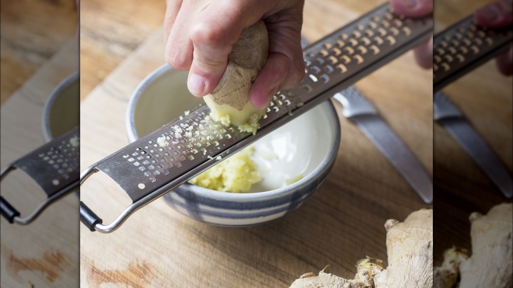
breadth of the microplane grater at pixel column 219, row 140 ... 4 cm
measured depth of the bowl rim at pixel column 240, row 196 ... 49 cm
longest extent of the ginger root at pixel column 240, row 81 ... 6 cm
